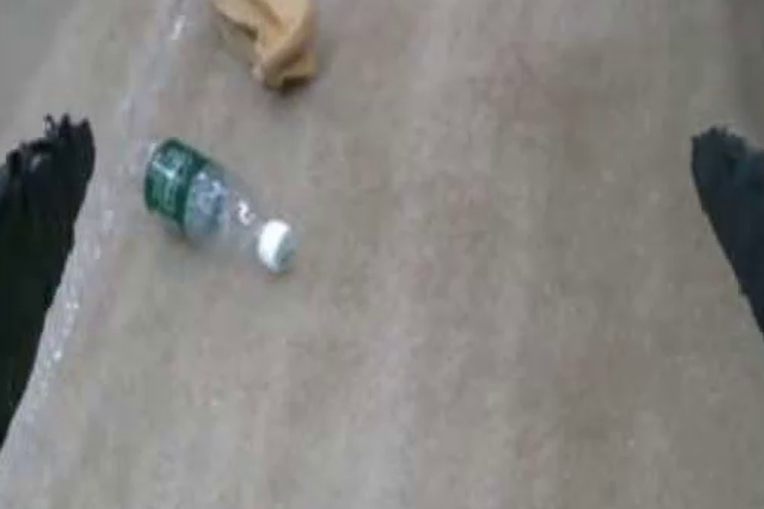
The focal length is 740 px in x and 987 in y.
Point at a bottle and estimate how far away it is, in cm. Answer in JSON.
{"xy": [191, 189], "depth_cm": 67.8}
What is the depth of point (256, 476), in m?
0.584
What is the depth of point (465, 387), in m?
0.582
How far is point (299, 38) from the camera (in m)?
0.761
